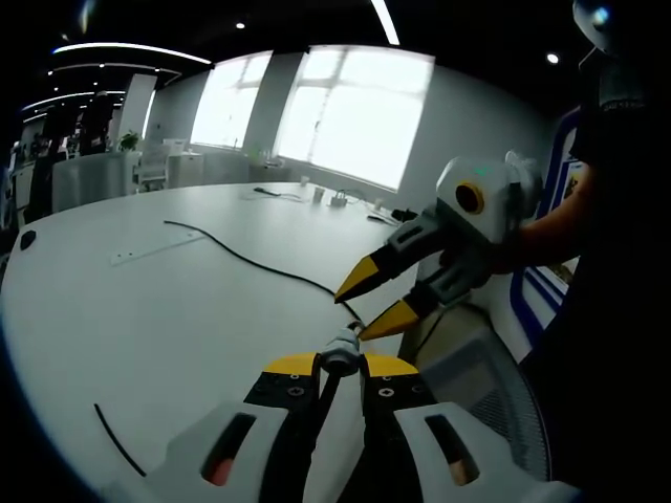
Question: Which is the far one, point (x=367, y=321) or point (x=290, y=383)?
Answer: point (x=367, y=321)

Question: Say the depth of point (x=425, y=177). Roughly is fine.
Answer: 2.2m

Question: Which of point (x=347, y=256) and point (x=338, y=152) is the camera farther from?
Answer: point (x=338, y=152)

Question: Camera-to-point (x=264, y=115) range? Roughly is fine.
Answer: 2.8m

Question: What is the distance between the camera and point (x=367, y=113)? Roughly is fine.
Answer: 2.3m

